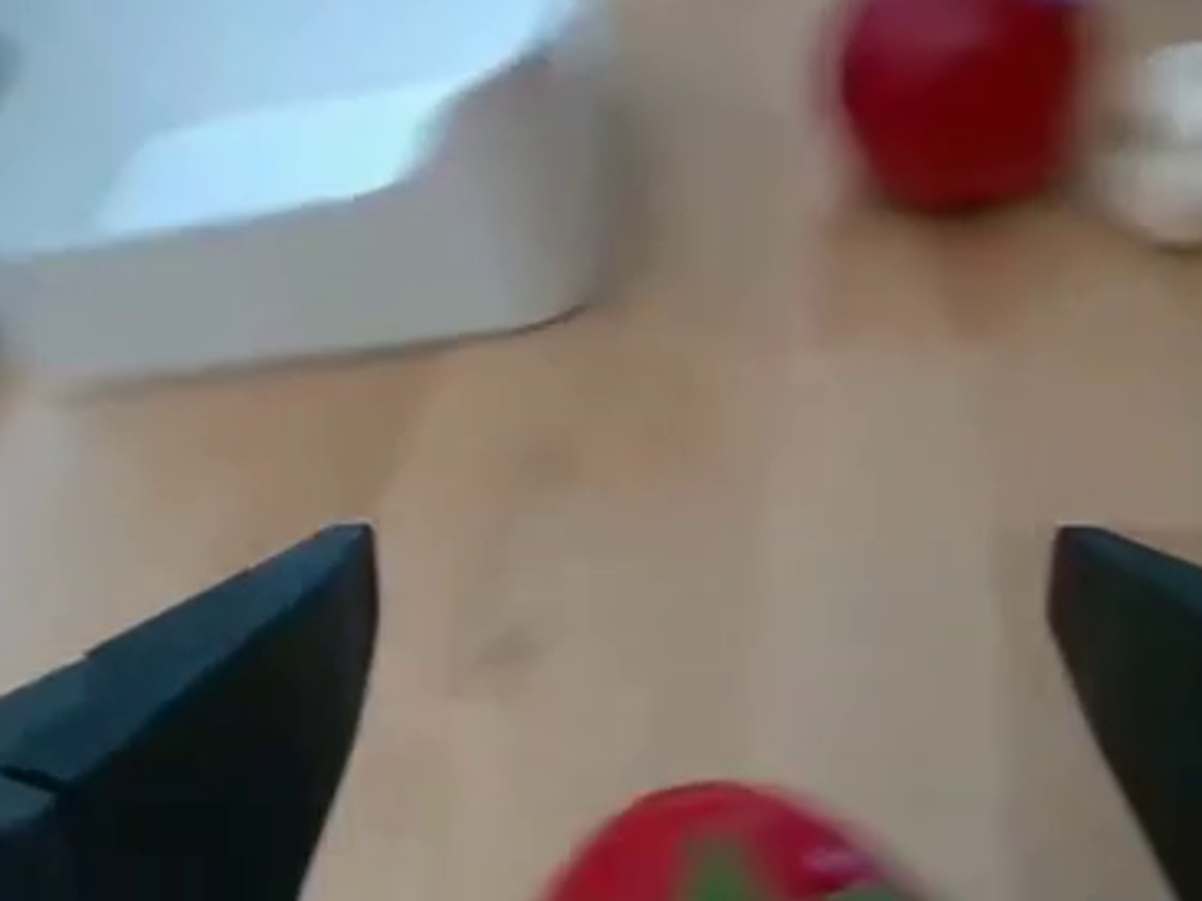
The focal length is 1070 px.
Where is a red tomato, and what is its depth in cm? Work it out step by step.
Pixel: (961, 24)
Opposite edges: (836, 54), (1080, 85)
Size in the image = sqrt((1080 - 836)^2 + (85 - 54)^2) = 246 px
True size ≈ 5.9 cm
Depth = focal length * true size / size in the image = 1070 * 5.9 / 246 = 25.7 cm
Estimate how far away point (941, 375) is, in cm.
24.9
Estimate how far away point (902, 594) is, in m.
0.22
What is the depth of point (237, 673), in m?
0.08
